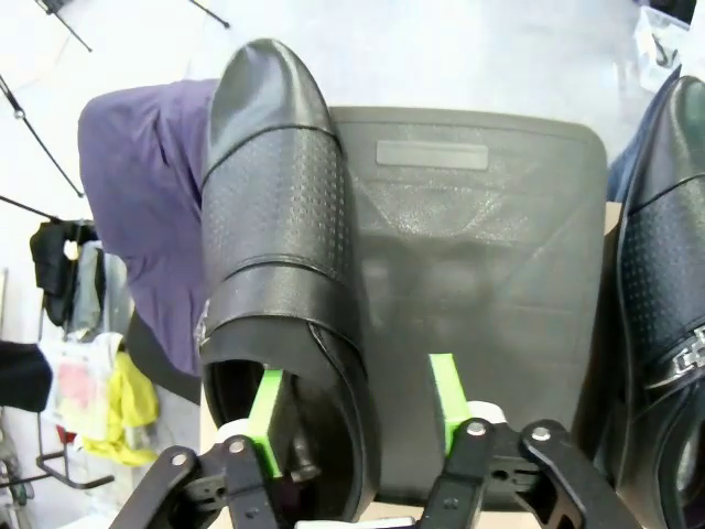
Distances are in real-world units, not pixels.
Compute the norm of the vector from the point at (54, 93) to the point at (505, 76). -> 7.8 feet
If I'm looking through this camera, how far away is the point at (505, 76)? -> 3.8 feet
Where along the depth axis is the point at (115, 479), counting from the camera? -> 4.3 feet
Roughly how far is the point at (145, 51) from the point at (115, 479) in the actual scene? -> 6.5 feet
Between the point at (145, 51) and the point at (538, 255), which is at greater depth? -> the point at (145, 51)
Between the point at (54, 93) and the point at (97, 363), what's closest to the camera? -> the point at (97, 363)
